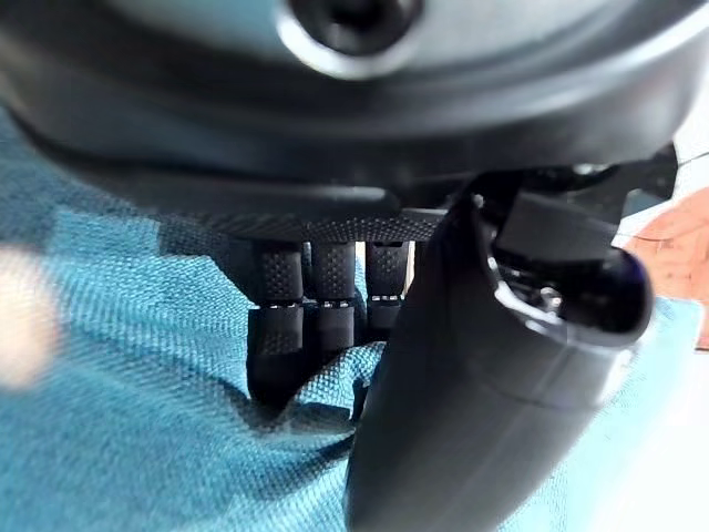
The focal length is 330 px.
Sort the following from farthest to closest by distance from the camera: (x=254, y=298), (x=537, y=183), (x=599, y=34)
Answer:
(x=254, y=298), (x=537, y=183), (x=599, y=34)

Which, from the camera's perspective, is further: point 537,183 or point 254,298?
point 254,298

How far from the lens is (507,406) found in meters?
0.062

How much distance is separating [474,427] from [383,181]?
5.1 centimetres

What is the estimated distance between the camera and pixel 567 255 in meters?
0.069

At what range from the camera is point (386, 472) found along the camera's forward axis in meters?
0.082

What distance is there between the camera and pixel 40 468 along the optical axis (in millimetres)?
97

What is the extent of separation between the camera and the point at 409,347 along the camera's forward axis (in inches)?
2.90

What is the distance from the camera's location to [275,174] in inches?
2.43

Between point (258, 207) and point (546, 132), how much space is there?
54mm

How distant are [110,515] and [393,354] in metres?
0.095

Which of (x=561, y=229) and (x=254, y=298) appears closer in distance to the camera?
(x=561, y=229)

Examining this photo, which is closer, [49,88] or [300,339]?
[49,88]

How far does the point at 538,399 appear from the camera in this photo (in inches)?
2.37

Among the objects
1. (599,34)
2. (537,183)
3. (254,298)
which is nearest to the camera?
(599,34)

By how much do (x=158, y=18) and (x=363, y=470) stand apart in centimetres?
10.1

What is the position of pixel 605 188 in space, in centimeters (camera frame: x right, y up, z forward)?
(4.5, 1.7, 6.4)

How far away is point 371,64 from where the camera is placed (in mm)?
49

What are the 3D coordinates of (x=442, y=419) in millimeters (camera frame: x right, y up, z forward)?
(15, -29, 69)

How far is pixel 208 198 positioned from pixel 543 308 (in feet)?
0.223

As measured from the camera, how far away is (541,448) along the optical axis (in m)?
0.068

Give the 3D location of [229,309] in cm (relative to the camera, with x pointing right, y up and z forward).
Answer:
(-4.9, -1.1, 11.6)

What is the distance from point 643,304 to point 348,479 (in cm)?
8.5
